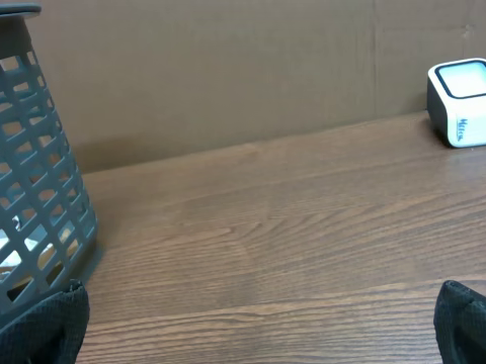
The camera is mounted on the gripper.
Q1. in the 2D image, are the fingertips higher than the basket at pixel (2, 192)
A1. No.

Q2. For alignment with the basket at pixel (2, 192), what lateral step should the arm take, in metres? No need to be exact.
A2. Seen from the wrist camera, the basket is offset from the fingertips by 0.20 m left.

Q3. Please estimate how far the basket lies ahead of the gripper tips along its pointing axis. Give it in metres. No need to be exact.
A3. Along where the gripper points, the separation between its tips and the basket is 0.16 m.

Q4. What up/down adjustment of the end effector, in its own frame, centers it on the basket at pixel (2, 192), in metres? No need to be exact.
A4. The TCP, moving up or down in gripper coordinates to center on the basket at pixel (2, 192), needs to go 0.05 m down.

